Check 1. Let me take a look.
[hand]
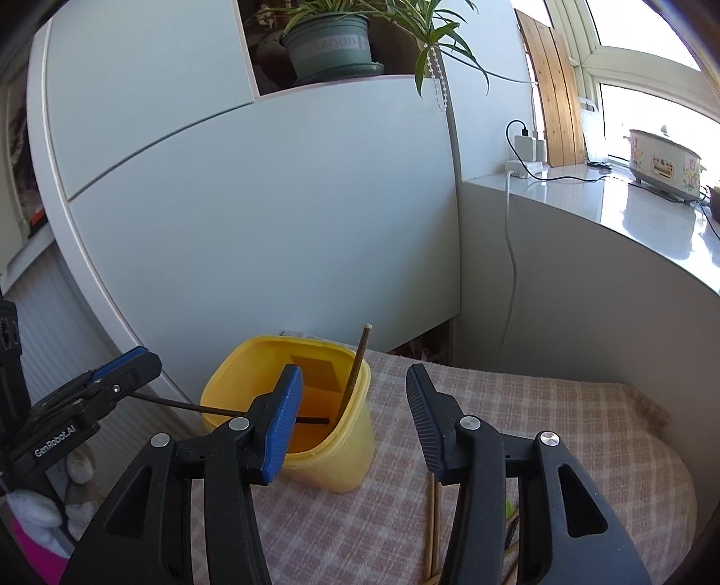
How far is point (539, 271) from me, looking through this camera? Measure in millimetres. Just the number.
371
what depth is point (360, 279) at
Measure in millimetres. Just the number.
483
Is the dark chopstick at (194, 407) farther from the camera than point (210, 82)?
no
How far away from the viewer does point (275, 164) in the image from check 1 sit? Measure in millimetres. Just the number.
335
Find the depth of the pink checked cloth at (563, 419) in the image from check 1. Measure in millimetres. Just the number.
246
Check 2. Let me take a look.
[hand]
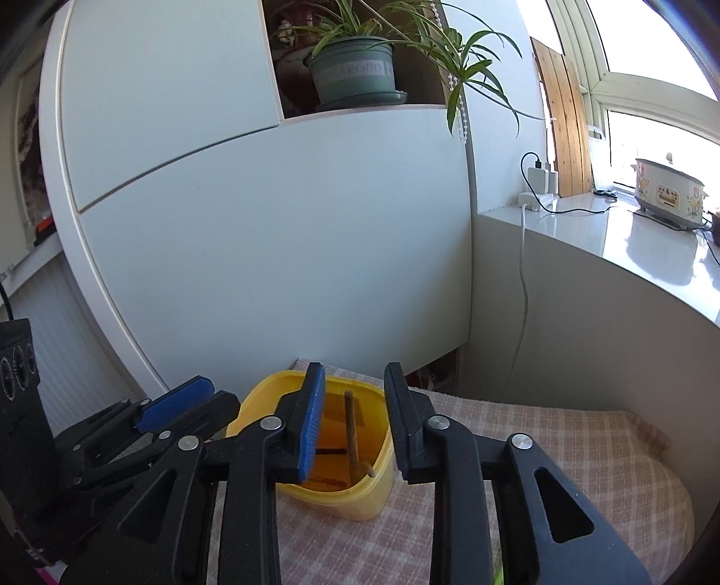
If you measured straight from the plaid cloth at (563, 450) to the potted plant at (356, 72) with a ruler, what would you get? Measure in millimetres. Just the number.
589
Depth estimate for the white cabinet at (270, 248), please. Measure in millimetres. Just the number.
366
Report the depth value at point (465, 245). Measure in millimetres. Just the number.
509
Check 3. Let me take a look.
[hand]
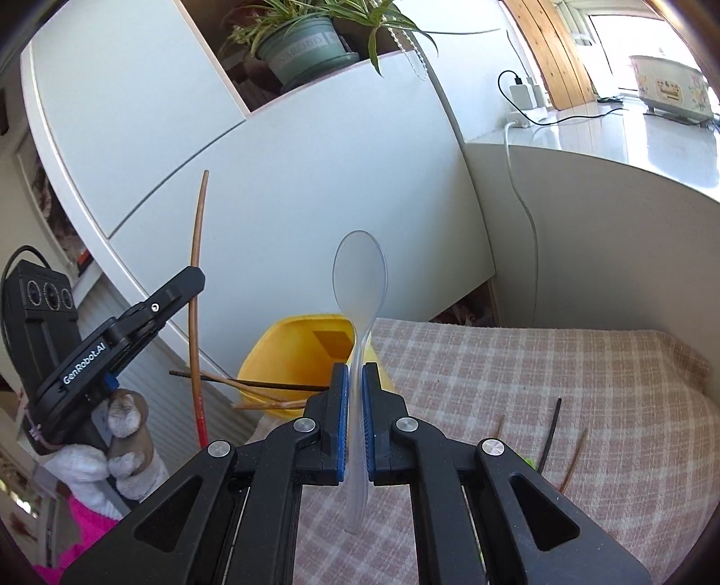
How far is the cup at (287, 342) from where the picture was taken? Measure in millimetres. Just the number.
329
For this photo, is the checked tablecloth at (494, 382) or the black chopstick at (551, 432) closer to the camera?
black chopstick
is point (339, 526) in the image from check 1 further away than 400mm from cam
no
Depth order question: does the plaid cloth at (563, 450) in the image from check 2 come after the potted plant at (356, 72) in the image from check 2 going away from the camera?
no
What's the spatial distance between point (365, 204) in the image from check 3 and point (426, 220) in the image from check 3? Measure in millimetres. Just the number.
125
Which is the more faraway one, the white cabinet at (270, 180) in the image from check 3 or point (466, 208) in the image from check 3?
point (466, 208) in the image from check 3
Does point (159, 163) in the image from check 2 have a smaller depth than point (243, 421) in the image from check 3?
yes
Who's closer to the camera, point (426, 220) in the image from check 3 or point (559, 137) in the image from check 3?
point (559, 137) in the image from check 3
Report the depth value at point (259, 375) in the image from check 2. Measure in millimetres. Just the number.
444
